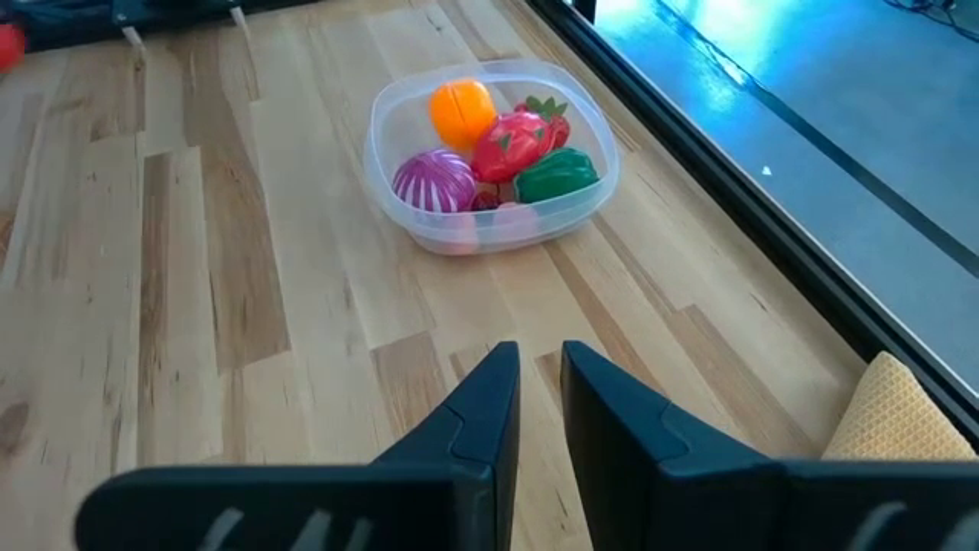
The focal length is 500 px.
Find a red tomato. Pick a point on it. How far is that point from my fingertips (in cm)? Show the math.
Where the fingertips would meet: at (550, 365), depth ≈ 10.9 cm
Red tomato: at (514, 143), depth ≈ 35.0 cm
Forward = object depth − fingertip depth = 35.0 − 10.9 = 24.1 cm
Right of the fingertips ≈ -0.1 cm
Down from the fingertips ≈ -11.5 cm
Straight-line distance = √(forward² + right² + down²) = √(24.1² + (-0.1)² + (-11.5)²) = 26.7 cm
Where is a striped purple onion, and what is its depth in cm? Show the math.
Location: (433, 176)
Edge pixels: (393, 180), (474, 180)
Size in pixels = 474 − 393 = 81 px
Real size ≈ 5.7 cm
Distance = focal length × real size / size in pixels = 500 × 5.7 / 81 = 35.2 cm
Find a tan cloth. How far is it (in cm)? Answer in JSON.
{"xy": [895, 427], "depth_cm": 24.8}
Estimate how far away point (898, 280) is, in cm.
146.3
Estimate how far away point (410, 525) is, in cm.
3.7
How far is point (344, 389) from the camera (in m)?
0.290
